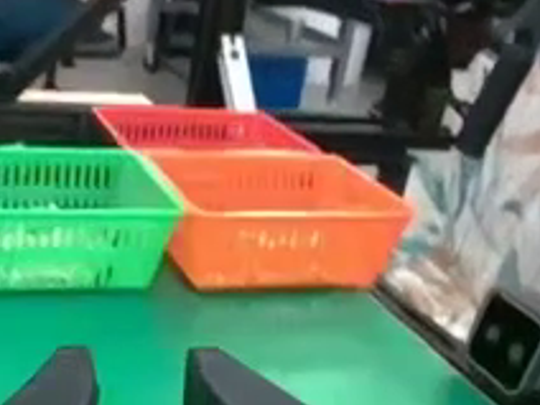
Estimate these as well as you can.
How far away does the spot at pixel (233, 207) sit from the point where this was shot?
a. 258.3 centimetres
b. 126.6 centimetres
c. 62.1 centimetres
c.
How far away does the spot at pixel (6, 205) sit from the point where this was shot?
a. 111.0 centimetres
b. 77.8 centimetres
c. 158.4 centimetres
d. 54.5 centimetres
d.
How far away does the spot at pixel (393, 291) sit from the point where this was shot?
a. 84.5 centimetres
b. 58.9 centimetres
b.
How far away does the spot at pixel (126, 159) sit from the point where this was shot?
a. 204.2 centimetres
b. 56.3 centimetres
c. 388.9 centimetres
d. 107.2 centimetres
b.
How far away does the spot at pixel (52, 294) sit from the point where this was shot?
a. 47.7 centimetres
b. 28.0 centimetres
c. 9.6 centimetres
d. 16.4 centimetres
a.
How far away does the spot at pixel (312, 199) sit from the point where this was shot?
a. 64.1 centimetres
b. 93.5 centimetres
a.
